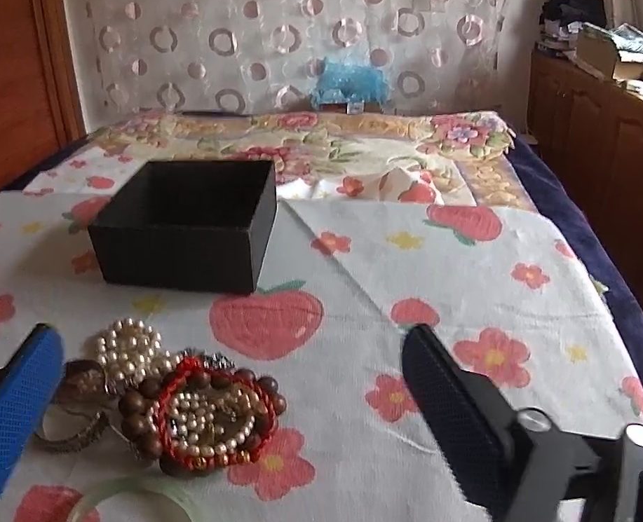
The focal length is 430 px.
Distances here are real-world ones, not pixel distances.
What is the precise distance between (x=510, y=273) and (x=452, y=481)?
194mm

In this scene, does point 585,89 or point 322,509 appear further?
point 585,89

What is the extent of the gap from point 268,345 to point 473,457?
21.1 centimetres

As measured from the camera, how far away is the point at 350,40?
6.387 ft

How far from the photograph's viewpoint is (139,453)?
0.19 meters

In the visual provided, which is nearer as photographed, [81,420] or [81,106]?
[81,420]

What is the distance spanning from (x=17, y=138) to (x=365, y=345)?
1.25 metres

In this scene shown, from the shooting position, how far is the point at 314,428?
22.8 centimetres

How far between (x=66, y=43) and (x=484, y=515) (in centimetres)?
256.3

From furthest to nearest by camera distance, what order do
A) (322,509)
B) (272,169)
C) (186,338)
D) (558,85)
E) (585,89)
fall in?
(558,85), (585,89), (272,169), (186,338), (322,509)

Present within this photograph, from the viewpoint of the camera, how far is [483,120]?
1.35 meters

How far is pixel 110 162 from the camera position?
3.655ft

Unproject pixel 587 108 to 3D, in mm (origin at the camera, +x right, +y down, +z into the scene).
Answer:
(1148, -574, 1477)

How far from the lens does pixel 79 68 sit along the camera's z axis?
1.97 meters

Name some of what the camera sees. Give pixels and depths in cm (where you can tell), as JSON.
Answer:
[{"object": "floral quilt", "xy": [304, 139], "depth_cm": 133.4}, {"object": "metal bangle", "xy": [68, 429]}, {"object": "red bead bracelet", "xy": [216, 415]}, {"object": "pearl string", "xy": [128, 344]}, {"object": "open black box", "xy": [188, 221]}]

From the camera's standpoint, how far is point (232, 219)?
1.307ft

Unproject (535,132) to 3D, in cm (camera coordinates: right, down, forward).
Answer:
(114.7, -61.5, 199.2)

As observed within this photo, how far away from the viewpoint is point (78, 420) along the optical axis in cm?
21.4
